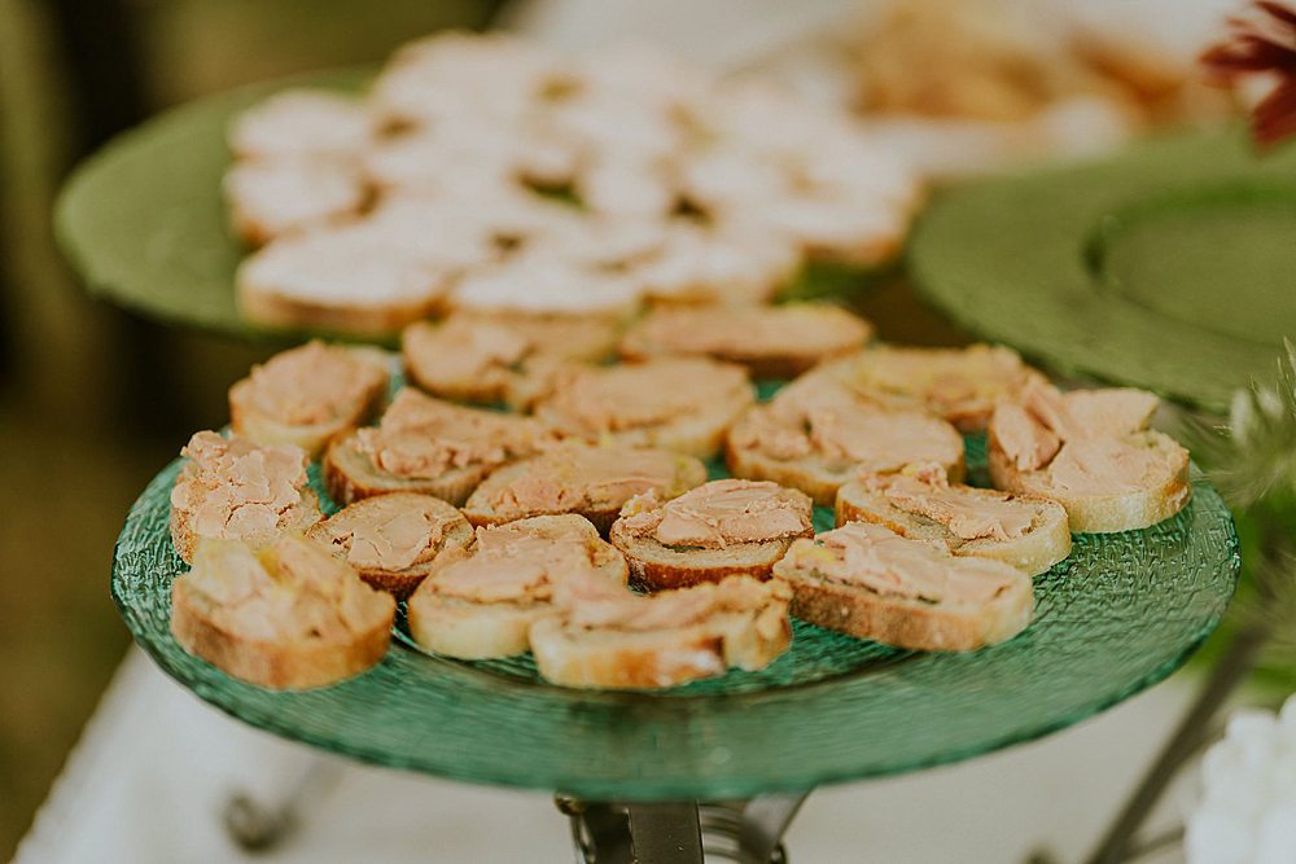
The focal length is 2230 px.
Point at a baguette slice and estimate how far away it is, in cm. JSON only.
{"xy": [903, 590], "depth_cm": 63.3}
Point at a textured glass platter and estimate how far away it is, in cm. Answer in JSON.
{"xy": [735, 711], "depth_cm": 59.8}
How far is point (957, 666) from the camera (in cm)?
61.8
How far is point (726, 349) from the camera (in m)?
0.832
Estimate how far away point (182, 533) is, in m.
0.667
